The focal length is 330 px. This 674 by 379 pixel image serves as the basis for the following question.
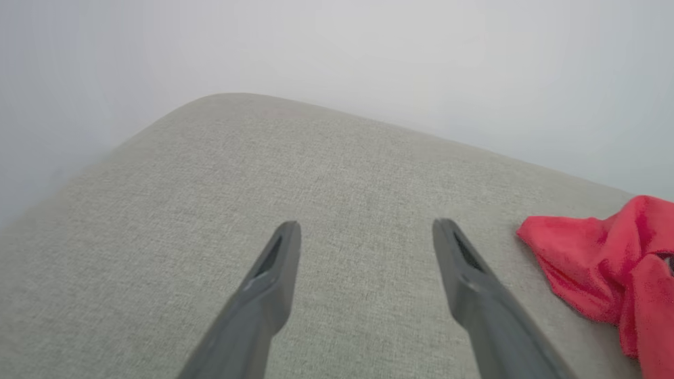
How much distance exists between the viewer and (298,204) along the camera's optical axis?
0.28 metres

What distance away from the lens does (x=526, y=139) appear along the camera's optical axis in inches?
22.41

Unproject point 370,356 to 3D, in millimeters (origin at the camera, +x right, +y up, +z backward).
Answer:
(19, -95, -190)

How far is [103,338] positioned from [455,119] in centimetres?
55.1

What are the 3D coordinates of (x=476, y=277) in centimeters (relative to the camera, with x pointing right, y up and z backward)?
(3.2, -2.1, -7.6)

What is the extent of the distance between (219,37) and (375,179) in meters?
0.44

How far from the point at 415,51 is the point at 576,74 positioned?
26.2 cm

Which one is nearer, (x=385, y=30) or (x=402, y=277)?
(x=402, y=277)

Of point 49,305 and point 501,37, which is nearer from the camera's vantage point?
point 49,305

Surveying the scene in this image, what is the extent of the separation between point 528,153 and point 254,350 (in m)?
0.64

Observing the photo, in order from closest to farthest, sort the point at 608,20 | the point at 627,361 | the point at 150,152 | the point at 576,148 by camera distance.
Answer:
1. the point at 627,361
2. the point at 150,152
3. the point at 608,20
4. the point at 576,148

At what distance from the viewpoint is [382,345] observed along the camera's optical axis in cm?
19.5

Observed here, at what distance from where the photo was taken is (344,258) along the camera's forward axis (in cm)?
24.0

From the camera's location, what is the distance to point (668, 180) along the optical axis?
0.55 m

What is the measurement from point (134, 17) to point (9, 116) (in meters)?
0.29

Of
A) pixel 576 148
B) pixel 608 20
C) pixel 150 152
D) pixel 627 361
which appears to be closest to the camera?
pixel 627 361

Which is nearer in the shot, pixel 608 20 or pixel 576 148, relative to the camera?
pixel 608 20

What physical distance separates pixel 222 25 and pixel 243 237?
0.46 m

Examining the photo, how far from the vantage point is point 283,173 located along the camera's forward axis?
31.5cm

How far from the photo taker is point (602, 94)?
496mm

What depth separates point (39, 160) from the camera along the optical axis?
27.82 inches

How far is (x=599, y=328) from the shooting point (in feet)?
0.71

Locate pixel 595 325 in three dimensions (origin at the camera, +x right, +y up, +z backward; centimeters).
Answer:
(18.0, -9.6, -21.6)
